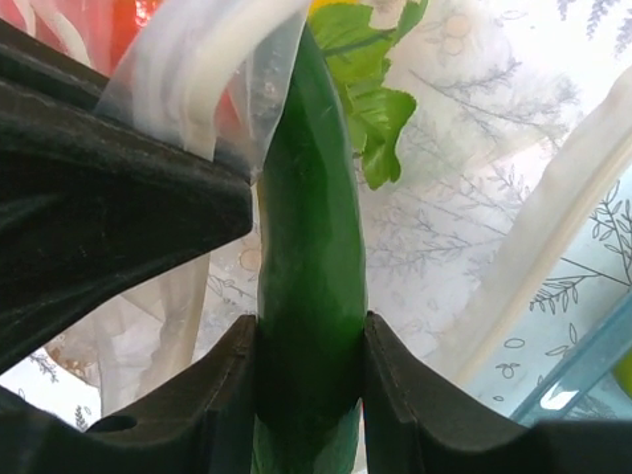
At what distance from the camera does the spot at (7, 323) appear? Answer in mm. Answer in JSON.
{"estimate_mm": 79}
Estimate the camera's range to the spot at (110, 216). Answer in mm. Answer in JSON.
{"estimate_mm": 77}
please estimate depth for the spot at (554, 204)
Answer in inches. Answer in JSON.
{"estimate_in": 8.5}
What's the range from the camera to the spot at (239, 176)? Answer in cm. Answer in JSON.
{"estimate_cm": 9.4}
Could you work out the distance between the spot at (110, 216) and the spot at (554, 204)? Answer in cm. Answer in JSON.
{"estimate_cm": 19.0}
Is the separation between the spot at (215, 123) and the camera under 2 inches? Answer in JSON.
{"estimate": false}
